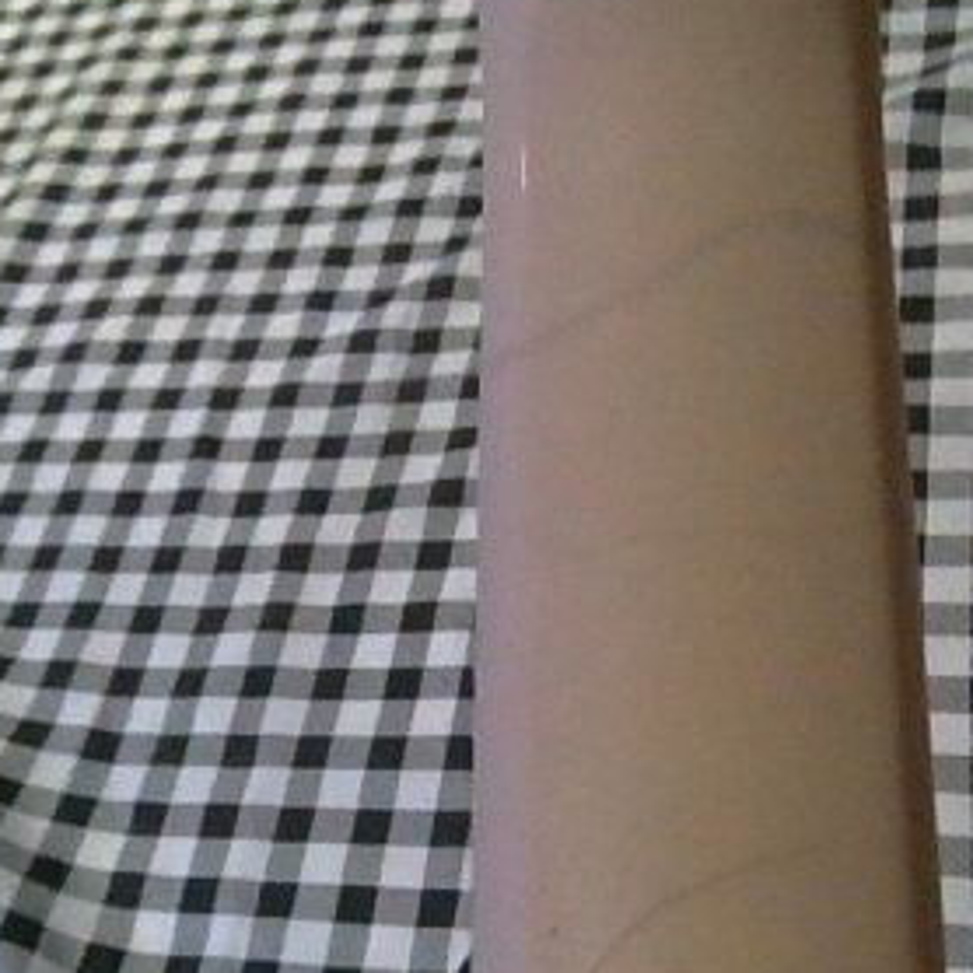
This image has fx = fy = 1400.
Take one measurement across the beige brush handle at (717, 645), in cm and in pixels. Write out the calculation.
Physical span ≈ 2.3 cm
Endpoints: (481, 655), (918, 638)
Span in pixels = √((918 − 481)² + (655 − 638)²) = 437 px
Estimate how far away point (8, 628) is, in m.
0.426
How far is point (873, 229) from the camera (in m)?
0.079
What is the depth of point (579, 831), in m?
0.069
